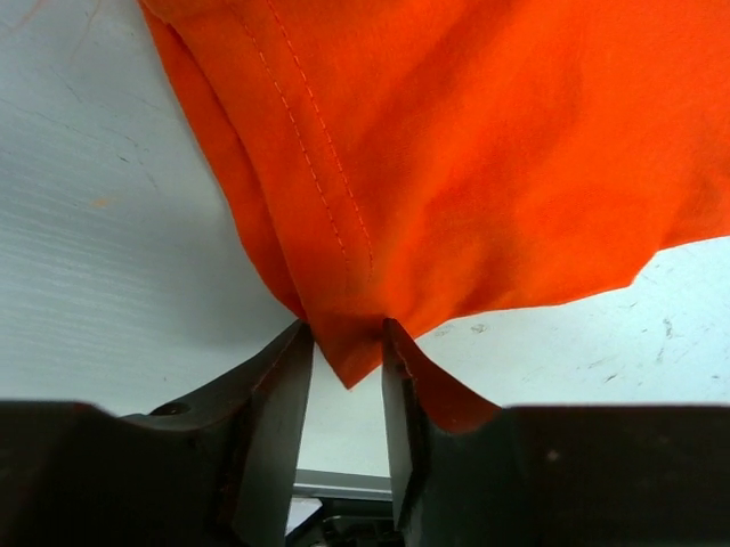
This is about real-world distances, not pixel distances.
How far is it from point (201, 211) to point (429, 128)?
61 millimetres

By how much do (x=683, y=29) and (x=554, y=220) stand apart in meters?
0.056

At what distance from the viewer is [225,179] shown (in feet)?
0.353

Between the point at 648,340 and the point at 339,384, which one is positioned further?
the point at 648,340

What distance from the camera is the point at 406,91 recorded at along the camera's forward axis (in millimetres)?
101

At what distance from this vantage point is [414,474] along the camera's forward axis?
0.067 meters

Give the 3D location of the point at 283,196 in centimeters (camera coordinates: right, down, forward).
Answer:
(-2.0, -2.0, 10.8)

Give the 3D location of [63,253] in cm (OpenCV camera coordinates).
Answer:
(-7.7, -0.7, 11.3)

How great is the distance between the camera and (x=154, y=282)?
12.5 centimetres

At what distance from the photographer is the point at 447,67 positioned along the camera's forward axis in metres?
0.099

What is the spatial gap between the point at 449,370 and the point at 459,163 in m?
0.099

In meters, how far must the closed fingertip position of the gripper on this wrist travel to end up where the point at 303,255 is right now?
0.041

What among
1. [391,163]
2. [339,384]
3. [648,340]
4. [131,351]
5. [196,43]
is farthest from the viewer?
[648,340]

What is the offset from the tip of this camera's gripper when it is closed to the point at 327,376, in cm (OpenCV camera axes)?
(-0.8, 2.0, 2.1)

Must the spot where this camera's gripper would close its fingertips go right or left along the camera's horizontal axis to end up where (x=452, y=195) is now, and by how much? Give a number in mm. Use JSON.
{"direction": "right", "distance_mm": 30}

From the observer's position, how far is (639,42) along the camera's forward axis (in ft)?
0.362

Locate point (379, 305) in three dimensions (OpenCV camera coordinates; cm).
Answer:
(0.4, 0.8, 13.5)

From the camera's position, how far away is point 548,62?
108 millimetres

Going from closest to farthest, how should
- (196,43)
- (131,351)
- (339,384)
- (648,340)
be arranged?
1. (196,43)
2. (131,351)
3. (339,384)
4. (648,340)

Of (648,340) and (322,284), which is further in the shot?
(648,340)

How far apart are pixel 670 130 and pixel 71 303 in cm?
17.8

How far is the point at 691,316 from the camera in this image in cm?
20.6

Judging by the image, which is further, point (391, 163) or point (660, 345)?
point (660, 345)

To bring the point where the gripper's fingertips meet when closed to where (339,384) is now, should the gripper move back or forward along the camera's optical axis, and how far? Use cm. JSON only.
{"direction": "forward", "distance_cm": 2.6}

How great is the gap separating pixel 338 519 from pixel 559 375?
14.4 centimetres

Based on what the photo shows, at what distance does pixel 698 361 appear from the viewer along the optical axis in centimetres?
23.7

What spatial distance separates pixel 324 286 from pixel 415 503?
0.069m
